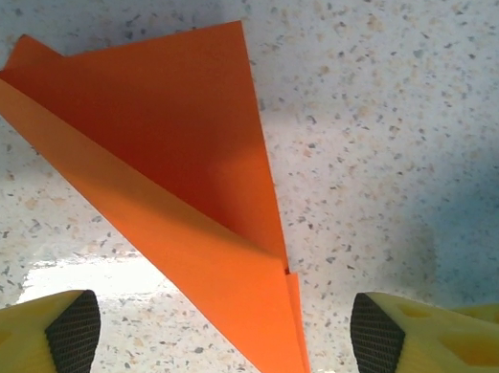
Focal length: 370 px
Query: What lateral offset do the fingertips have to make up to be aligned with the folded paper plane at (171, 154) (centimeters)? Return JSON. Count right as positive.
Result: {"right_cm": -1.9}
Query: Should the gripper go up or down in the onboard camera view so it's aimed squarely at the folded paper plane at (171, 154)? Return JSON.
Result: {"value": "up"}
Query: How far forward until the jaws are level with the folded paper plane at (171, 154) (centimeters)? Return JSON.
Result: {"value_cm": 5.1}
